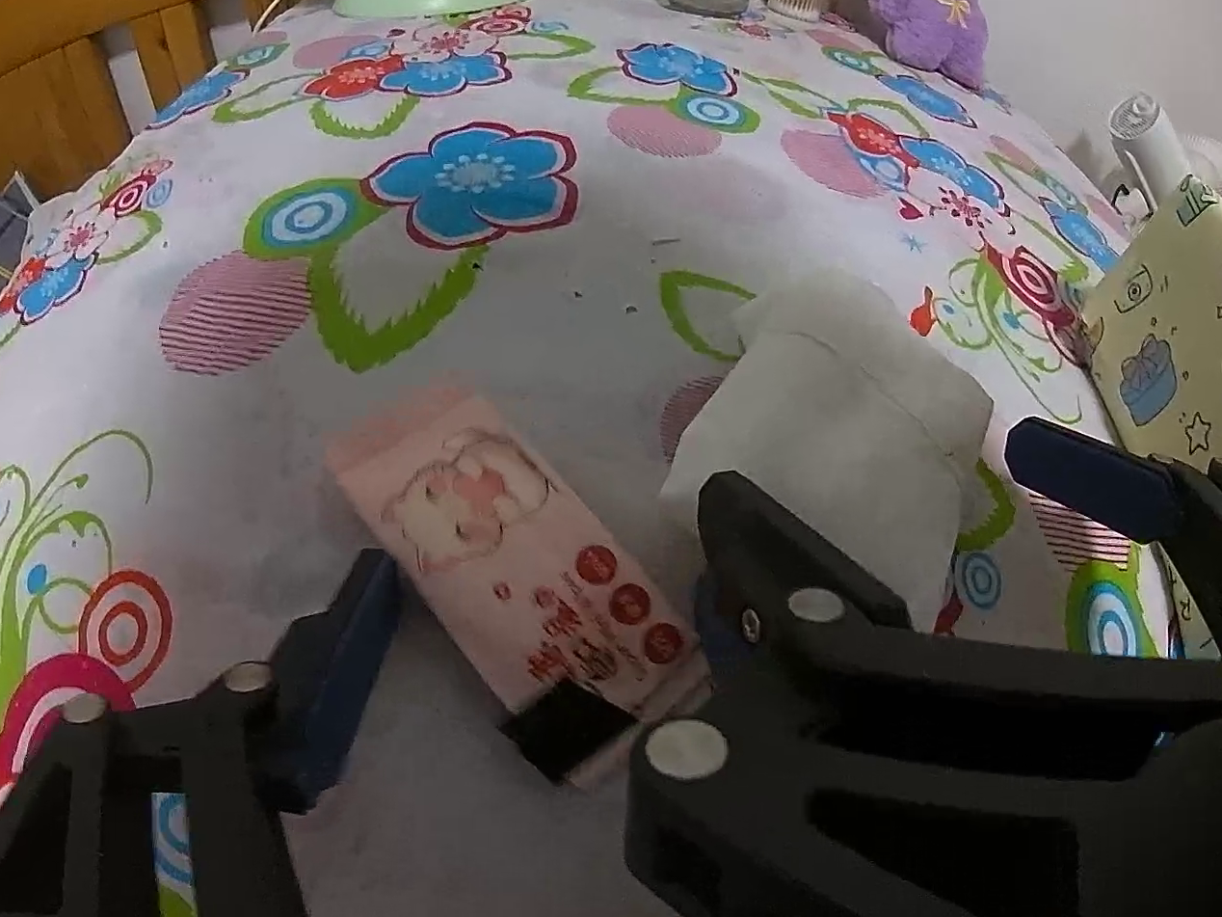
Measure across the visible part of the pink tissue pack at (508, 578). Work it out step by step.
Real size ~ 3.7 cm
Edges: (446, 631), (591, 510)
Size in pixels = sqrt((591 - 446)**2 + (631 - 510)**2) = 189 px
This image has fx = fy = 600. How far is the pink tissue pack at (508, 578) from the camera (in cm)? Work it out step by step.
Depth = focal length * real size / size in pixels = 600 * 3.7 / 189 = 11.7 cm
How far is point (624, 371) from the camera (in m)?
0.16
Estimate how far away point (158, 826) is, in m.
0.08
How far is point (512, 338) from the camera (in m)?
0.17
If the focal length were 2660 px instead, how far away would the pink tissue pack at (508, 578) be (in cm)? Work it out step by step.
Depth = focal length * real size / size in pixels = 2660 * 3.7 / 189 = 52.1 cm
